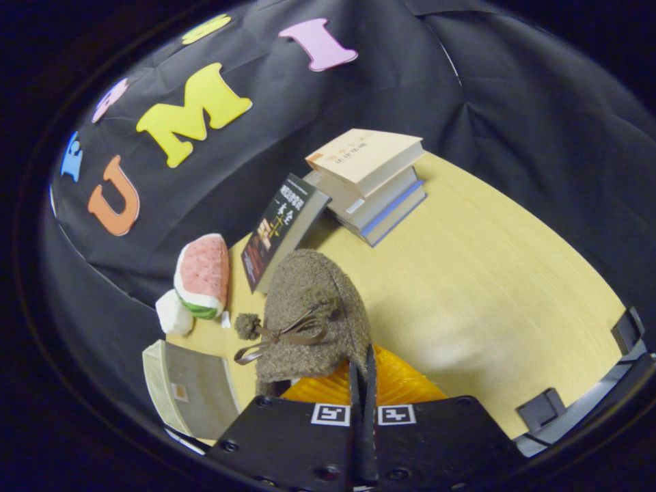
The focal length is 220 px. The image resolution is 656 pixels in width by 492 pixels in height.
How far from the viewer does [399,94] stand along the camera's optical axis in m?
0.554

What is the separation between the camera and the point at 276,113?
54.9cm

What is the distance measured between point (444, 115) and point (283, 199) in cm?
70.1

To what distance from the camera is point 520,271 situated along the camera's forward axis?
220 millimetres

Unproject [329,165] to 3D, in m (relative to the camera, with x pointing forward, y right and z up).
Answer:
(0.431, -0.004, 0.190)

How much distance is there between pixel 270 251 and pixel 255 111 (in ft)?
1.658

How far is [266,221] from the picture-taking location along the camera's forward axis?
0.492 m

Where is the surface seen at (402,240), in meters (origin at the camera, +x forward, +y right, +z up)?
(0.384, 0.134, 0.012)

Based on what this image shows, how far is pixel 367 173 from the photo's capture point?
0.344m

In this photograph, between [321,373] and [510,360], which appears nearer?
[321,373]

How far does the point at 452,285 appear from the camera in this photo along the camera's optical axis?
0.898ft

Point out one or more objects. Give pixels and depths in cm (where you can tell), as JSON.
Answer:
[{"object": "table", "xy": [495, 287], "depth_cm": 23.1}, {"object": "fuzzy olive-brown shoe", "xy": [314, 318]}]

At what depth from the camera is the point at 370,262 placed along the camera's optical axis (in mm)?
390

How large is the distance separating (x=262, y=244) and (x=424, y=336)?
38.1cm

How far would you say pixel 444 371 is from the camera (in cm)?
19.8

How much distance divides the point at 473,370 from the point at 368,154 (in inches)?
17.37

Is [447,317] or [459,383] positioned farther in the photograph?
[447,317]

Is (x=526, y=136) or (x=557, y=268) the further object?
(x=526, y=136)
